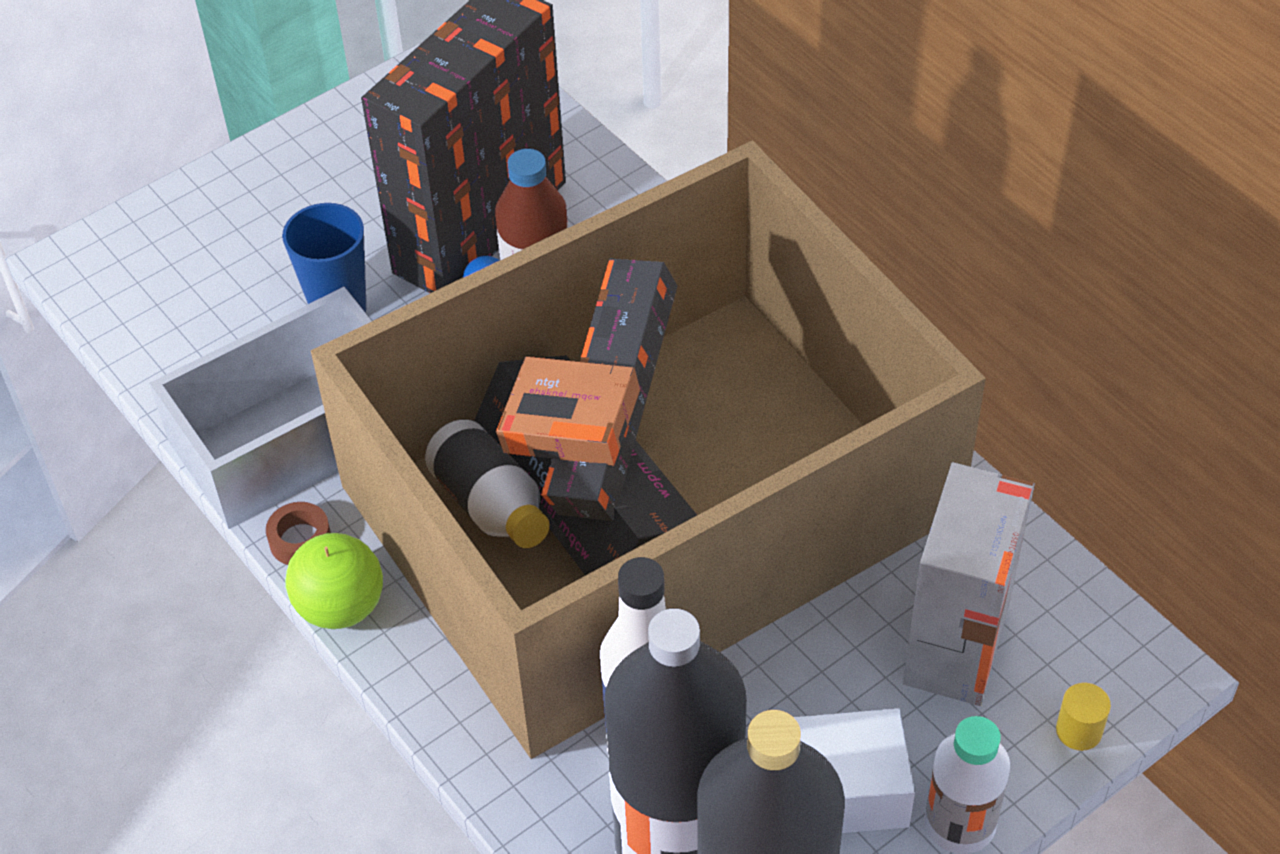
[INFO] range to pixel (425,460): 168 centimeters
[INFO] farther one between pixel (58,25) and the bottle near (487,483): Pixel (58,25)
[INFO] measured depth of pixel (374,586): 156 centimeters
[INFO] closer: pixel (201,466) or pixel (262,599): Pixel (201,466)
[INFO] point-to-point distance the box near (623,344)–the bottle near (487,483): 15 centimeters
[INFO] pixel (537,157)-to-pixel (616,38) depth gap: 161 centimeters
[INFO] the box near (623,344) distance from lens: 156 centimeters
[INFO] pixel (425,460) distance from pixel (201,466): 18 centimeters
